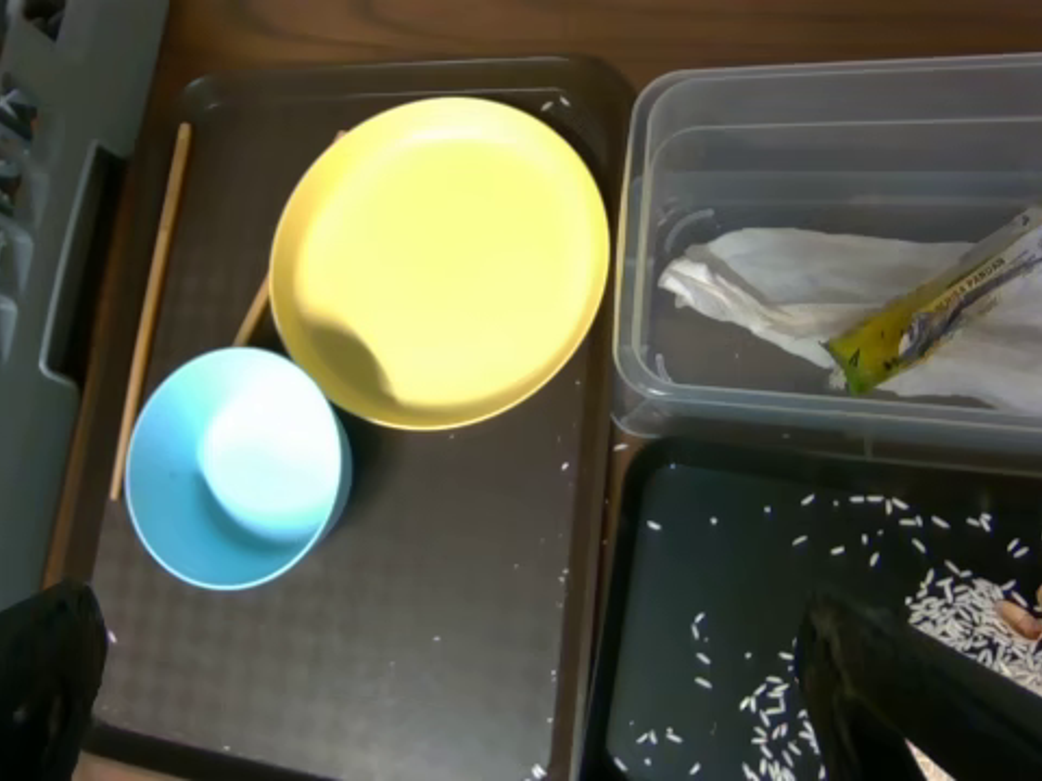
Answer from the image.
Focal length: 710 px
Input: how far away is the chopstick near x=183, y=131 from the blue bowl near x=237, y=474
Output: 8.8 inches
Input: What's the depth to the chopstick near x=183, y=131?
Output: 17.7 inches
Input: What gripper opening do I need for the blue bowl?
Output: 4.6 inches
Input: Give me the range from the camera to the blue bowl.
Output: 15.6 inches
